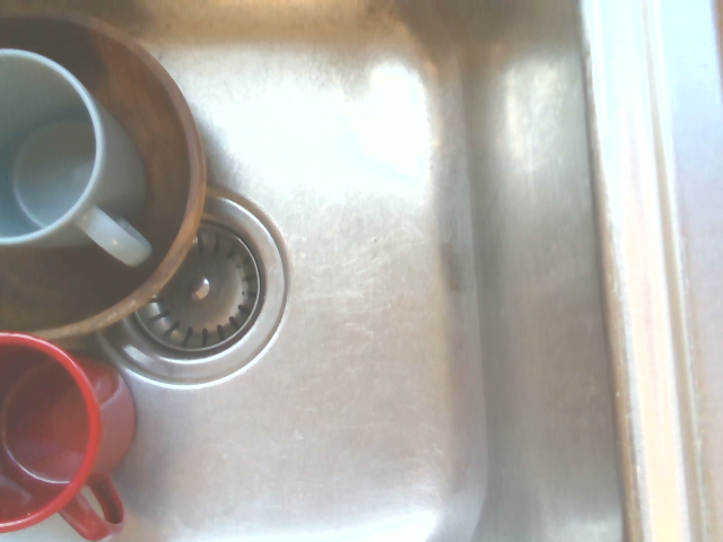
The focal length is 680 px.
Question: Distance from camera to the basin floor at x=373, y=338: does it exceed 310 mm?
Answer: yes

Question: How far is it from the drain at x=203, y=289 over to the grey mug at x=52, y=159?
Answer: 112 mm

Question: Find the depth of the grey mug at x=52, y=159.
Answer: 395 mm

Question: In terms of distance from the camera, does pixel x=386, y=177 exceed pixel x=37, y=70?
Answer: yes

Question: Find the distance between the basin floor at x=373, y=338 and pixel x=116, y=290.
Answer: 150 mm

Question: How far from the camera would you say the drain at x=203, y=289 is?
Answer: 414 mm

Question: Let me check the distance from pixel x=334, y=51 to pixel x=37, y=70.
Answer: 166 mm

Question: Compute the depth of pixel x=471, y=484 in camera coordinates.
Answer: 405 mm

